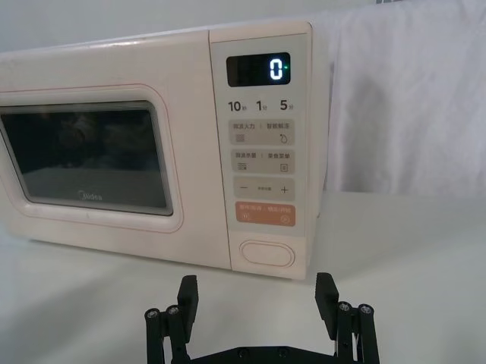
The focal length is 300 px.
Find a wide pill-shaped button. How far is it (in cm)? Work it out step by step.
Pixel: (267, 253)
Endpoints: (240, 250), (294, 256)
Size in pixels = √((294 - 240)² + (256 - 250)²) = 54 px
True size ≈ 5.7 cm
Distance = focal length × true size / size in pixels = 300 × 5.7 / 54 = 31.7 cm
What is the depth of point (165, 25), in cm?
77.8
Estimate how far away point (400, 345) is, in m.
0.25
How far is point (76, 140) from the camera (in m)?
0.33
